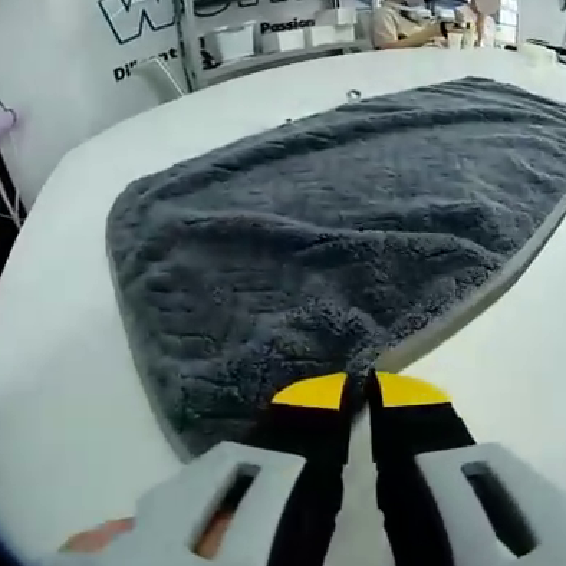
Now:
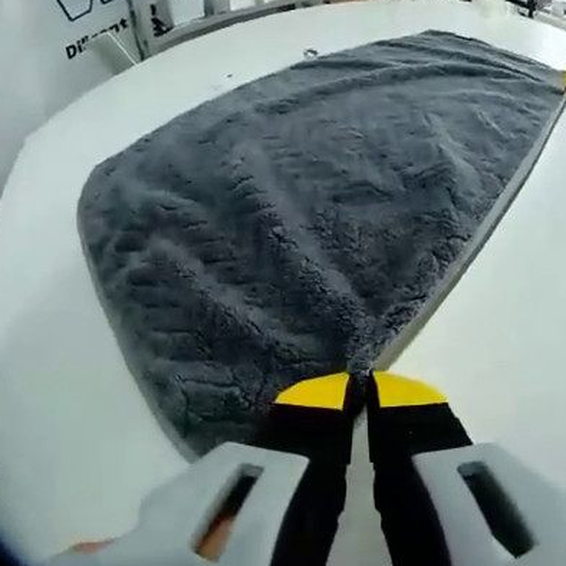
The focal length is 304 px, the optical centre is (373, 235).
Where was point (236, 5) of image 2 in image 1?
[285, 45]
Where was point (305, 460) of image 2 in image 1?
on the gripper
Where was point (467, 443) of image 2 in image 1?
on the gripper
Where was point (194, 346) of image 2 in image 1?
moved
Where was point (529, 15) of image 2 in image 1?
out of view
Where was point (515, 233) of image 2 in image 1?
out of view
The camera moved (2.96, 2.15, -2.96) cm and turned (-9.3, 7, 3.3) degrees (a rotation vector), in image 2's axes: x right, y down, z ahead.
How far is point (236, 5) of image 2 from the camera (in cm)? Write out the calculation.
Same point in image 1: (285, 45)
Lens distortion: too large to triangulate
Depth by eye ≈ 166.7 cm
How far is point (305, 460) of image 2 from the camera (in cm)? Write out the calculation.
Same point in image 1: it moves with the camera, so can't triangulate
Depth by eye ≈ 5.5 cm
